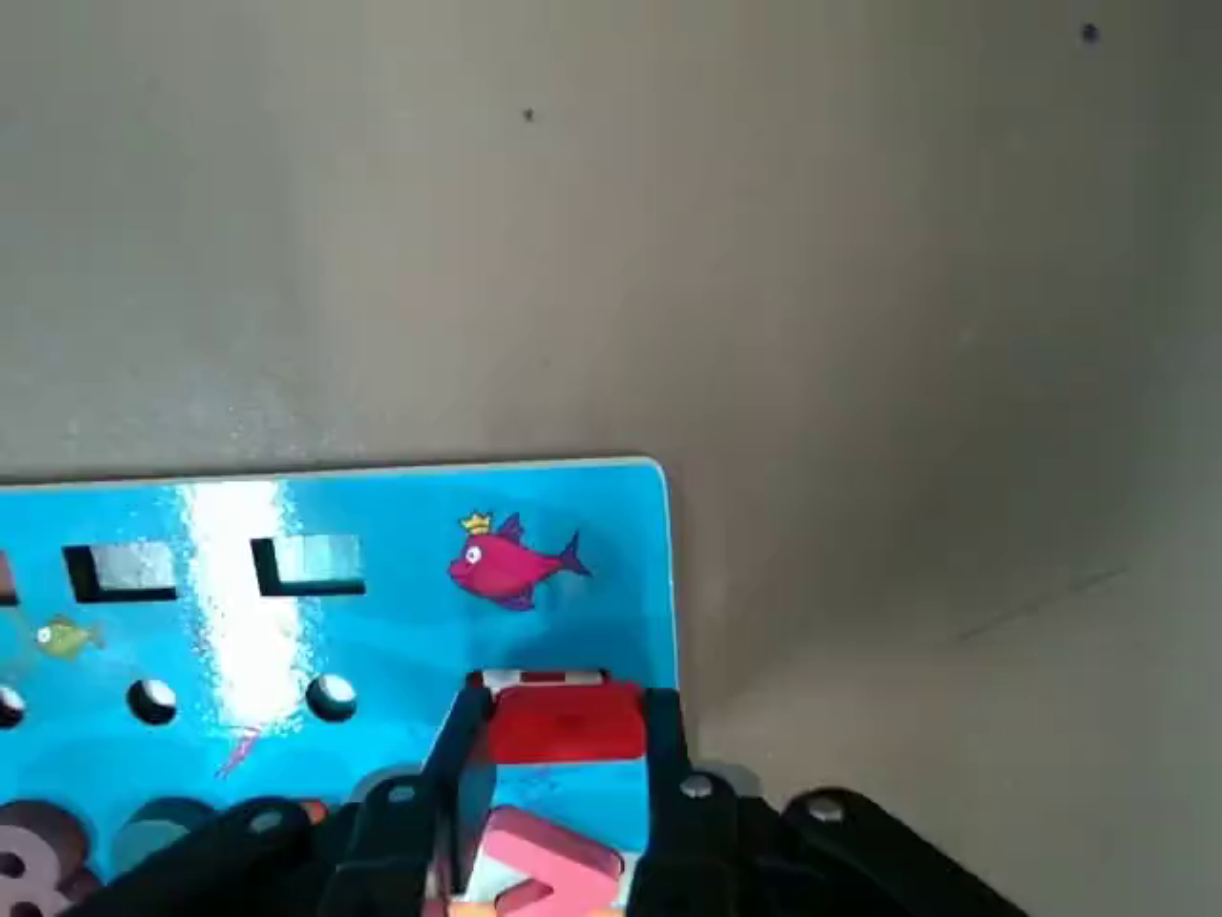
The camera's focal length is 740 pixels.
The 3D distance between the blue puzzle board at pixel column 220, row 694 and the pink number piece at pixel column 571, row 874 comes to 0.09 m.
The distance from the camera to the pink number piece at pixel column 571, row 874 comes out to 0.17 m.
